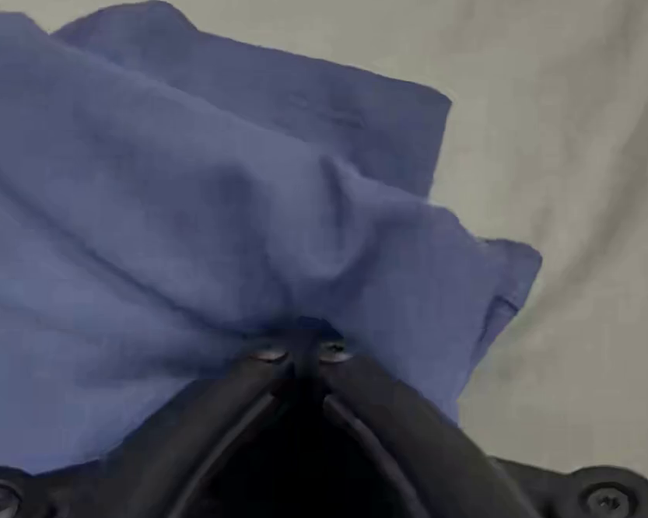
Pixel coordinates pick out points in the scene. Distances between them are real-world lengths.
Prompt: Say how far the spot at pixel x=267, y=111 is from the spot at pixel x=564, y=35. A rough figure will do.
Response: 13 centimetres

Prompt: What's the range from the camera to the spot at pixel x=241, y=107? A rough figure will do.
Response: 12 centimetres

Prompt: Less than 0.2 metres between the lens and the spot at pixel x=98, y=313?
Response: yes

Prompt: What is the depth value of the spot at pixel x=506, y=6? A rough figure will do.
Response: 16 centimetres

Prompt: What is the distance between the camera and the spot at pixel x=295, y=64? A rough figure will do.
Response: 12 centimetres

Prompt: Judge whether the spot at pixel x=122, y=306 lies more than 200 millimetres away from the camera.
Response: no

